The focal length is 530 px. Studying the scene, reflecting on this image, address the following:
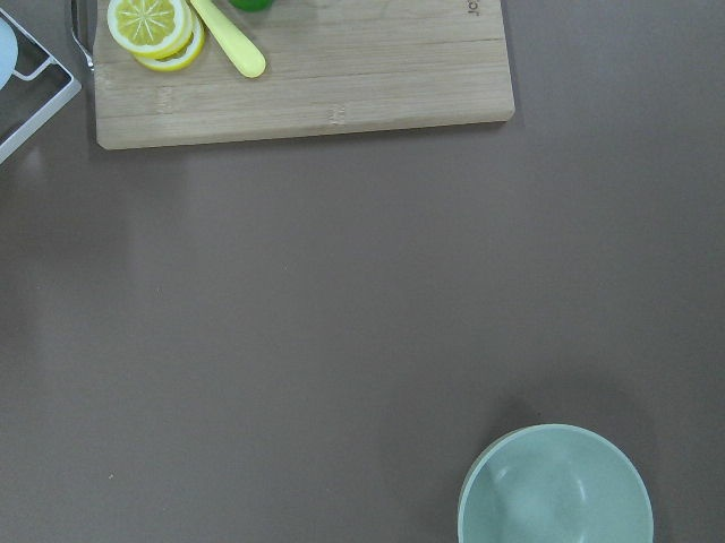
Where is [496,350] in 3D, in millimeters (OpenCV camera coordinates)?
(106, 60, 417)

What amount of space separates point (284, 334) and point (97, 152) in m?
0.207

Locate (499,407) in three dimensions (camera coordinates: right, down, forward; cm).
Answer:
(10.6, 10.4, 41.3)

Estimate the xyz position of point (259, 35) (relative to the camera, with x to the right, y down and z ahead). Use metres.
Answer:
(-0.082, -0.191, 0.419)

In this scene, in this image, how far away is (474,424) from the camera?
1.346 feet

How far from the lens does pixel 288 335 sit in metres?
0.409

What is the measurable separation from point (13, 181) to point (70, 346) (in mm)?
138

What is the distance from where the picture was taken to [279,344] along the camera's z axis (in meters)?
0.408

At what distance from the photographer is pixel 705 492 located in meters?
0.415

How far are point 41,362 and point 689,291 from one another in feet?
1.686

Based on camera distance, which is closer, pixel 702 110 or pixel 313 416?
pixel 313 416

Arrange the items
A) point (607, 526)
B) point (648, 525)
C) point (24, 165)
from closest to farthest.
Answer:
point (648, 525) → point (607, 526) → point (24, 165)

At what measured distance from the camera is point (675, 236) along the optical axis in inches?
17.14

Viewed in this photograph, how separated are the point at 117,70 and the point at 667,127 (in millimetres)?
452

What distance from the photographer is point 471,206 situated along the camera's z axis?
1.404 feet

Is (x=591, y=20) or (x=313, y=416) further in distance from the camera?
(x=591, y=20)

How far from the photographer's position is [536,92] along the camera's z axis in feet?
1.448

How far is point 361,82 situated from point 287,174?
3.74 inches

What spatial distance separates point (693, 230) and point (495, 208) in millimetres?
168

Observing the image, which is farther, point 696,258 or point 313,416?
point 696,258

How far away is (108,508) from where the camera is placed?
0.388 meters

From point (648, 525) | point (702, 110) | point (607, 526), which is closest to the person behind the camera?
point (648, 525)

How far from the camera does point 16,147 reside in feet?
1.353
